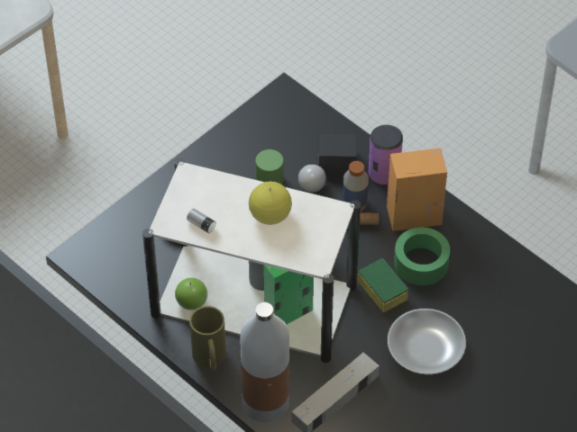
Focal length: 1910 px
the mug at 207,337 camera distance (meters) ... 3.57
the spot at pixel 161,234 or the spot at pixel 23,244 farther away ... spot at pixel 23,244
3D distance between the mug at 207,337 and the cylinder at 270,166 (meters) ... 0.46
